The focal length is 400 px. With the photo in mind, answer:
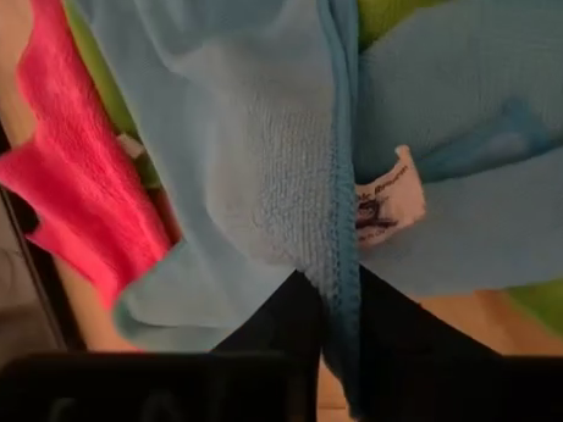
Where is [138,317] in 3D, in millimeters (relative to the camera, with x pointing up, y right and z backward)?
(-81, -108, -303)

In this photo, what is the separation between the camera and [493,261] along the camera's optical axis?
158 millimetres

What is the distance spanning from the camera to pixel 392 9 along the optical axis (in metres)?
0.151

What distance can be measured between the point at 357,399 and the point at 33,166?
0.355 m

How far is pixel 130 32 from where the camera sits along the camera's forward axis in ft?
0.826

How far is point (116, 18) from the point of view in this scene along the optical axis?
251 mm

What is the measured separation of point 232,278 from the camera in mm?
249

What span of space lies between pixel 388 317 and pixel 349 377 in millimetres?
27

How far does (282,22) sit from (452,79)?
0.259 ft

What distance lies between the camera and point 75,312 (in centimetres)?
40.9

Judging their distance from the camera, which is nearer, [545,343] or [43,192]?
[545,343]

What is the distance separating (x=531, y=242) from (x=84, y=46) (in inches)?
11.40

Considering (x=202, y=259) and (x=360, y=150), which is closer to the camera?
(x=360, y=150)

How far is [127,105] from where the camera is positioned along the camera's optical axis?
267mm

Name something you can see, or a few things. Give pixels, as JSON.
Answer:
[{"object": "blue towel", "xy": [248, 145]}]

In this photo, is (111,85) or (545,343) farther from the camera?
(111,85)

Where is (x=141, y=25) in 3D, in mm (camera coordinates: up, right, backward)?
(114, -86, -245)

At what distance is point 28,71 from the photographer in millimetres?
316
